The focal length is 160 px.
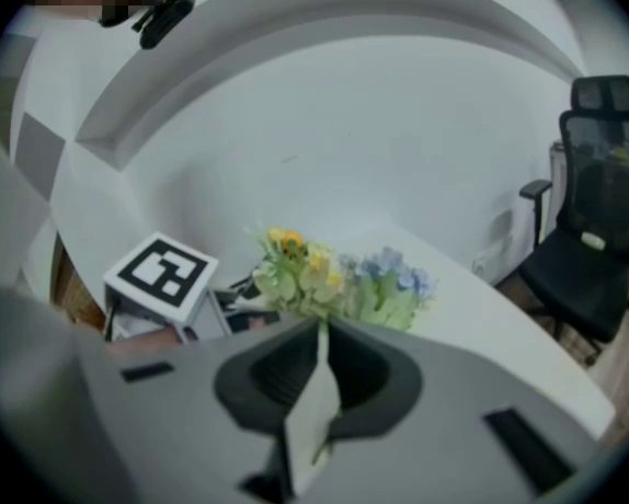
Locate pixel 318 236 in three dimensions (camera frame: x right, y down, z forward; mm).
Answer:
(11, -47, 487)

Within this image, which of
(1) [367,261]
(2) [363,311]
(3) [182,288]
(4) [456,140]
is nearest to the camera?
(3) [182,288]

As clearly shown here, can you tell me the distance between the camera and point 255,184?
1.359ft

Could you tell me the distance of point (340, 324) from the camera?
0.100 metres

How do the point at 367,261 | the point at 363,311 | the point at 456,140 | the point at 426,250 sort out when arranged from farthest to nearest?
the point at 456,140
the point at 426,250
the point at 367,261
the point at 363,311

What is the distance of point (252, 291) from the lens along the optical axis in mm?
413

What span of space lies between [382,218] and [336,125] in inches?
11.73

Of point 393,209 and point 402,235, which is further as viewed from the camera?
point 393,209

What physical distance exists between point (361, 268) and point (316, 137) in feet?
1.156

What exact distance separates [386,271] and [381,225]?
12.60 inches

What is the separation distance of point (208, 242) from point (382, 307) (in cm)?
52.0

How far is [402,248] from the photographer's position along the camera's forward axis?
0.355 metres

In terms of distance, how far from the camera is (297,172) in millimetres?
407

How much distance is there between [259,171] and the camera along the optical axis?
40.0cm

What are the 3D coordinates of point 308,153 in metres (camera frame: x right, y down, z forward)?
(-0.017, -0.255, 0.387)

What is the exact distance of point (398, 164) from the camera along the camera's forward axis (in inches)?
15.94

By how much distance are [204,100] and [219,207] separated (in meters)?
0.315

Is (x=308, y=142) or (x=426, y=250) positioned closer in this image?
(x=426, y=250)

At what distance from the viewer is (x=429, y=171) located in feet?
1.354

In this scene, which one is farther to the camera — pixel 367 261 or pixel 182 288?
pixel 367 261

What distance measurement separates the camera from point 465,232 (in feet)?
1.686

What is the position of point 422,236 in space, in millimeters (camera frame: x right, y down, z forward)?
(373, -49, 508)

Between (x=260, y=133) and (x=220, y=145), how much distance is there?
0.378 ft
